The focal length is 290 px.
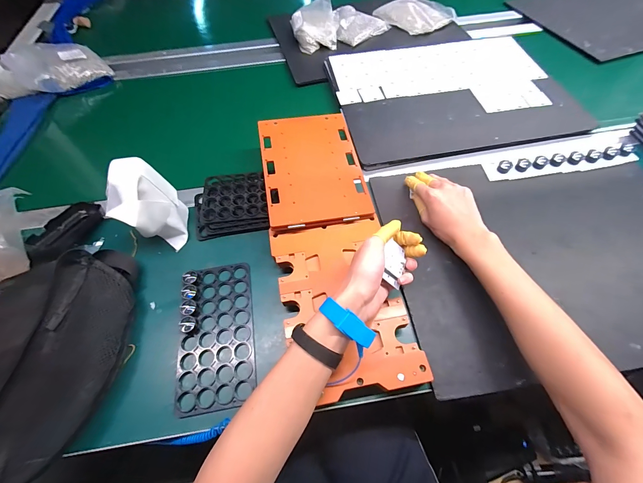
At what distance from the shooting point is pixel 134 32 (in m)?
1.297

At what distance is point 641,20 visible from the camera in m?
0.775

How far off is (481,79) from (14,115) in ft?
3.512

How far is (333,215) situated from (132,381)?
347 millimetres

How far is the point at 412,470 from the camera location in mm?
420

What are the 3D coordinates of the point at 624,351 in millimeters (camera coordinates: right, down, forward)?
(384, 140, 371)

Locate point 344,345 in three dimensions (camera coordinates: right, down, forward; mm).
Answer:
(25, 114, 319)

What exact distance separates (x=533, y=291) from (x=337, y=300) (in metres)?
0.235

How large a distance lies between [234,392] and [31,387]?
245mm

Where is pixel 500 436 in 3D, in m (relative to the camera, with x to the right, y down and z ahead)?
(0.471, 0.511, 0.768)

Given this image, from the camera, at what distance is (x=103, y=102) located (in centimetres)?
75.4

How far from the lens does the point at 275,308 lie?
0.424m

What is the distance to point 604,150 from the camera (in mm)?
532

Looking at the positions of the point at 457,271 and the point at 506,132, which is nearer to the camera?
the point at 457,271

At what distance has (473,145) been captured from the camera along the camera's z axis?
0.561 meters

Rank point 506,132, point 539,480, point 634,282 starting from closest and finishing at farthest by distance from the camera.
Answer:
point 634,282 < point 506,132 < point 539,480

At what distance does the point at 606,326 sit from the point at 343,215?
384 mm

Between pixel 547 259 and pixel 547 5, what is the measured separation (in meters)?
0.832

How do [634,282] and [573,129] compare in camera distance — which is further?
[573,129]

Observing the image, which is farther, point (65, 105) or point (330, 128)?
point (65, 105)

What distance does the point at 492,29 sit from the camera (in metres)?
0.821

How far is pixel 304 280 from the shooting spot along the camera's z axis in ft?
1.343

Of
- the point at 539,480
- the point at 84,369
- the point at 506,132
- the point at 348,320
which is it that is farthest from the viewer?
the point at 539,480
